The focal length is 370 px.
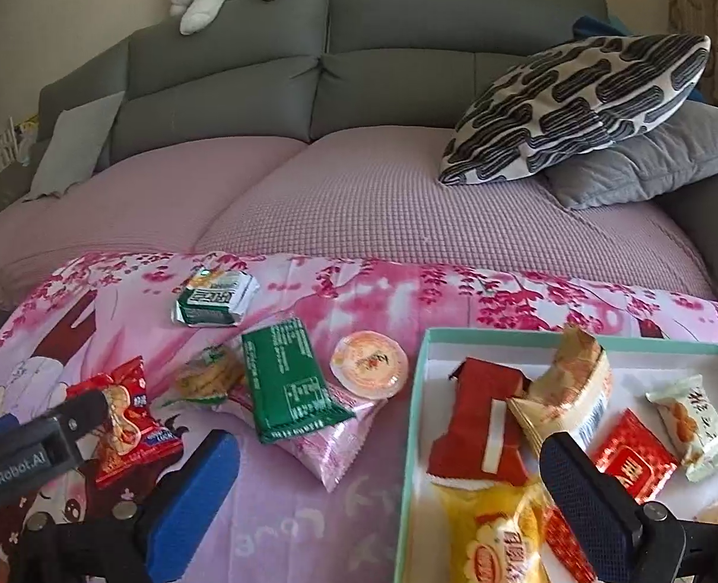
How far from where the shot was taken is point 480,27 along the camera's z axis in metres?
0.710

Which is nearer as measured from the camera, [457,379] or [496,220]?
[457,379]

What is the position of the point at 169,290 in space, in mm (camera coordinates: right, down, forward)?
(-203, -5, 354)

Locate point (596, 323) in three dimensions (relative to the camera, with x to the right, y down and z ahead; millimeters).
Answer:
(204, 24, 267)

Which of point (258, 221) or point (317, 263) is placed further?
point (258, 221)

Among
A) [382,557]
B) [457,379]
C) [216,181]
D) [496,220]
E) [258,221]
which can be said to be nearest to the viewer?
[382,557]

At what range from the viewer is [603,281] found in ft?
1.076

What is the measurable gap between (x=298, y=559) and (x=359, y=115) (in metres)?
0.893

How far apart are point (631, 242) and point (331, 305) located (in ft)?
1.230

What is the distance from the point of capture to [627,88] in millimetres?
286

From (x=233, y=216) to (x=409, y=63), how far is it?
610 millimetres

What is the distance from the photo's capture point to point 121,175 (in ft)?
2.590

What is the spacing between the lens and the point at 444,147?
23.75 inches

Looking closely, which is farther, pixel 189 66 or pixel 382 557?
pixel 189 66

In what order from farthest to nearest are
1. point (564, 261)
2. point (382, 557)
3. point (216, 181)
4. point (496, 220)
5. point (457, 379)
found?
point (216, 181) > point (496, 220) > point (564, 261) > point (457, 379) > point (382, 557)

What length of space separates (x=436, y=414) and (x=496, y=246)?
0.740 feet

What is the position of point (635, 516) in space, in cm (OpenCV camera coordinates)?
(6.2, 4.9, 5.2)

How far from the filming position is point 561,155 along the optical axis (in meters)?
0.404

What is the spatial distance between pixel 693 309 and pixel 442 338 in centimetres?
29.9

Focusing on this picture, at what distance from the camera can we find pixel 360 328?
29.1 centimetres

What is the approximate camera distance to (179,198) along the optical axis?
60.5cm

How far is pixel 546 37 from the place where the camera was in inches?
26.39

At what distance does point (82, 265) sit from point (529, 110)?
2.117ft
